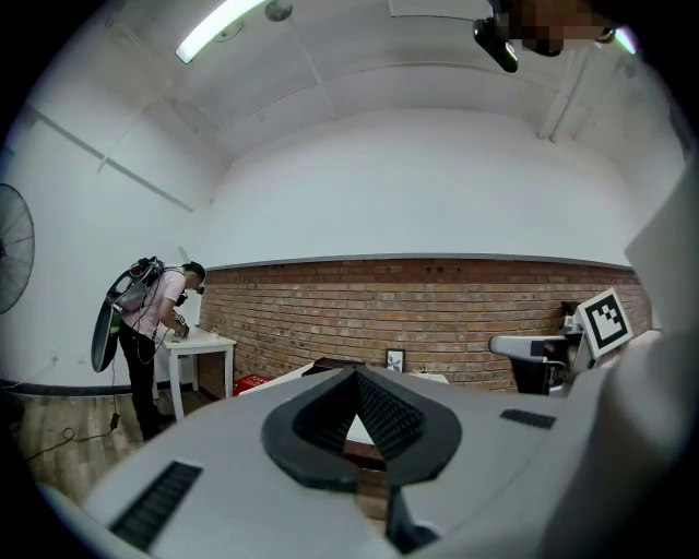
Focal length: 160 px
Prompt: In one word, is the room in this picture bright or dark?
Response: Bright

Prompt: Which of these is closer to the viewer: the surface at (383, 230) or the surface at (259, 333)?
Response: the surface at (383, 230)

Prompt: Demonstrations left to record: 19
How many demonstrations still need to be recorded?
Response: 19 demonstrations

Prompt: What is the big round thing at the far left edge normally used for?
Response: Blowing air to cool people

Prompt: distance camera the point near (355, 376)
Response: roughly 10.1 centimeters

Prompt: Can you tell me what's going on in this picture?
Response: A fisheye view past a gripper shows a person wearing a backpack-like rig leaning over a small white table in a room with white and brick walls.

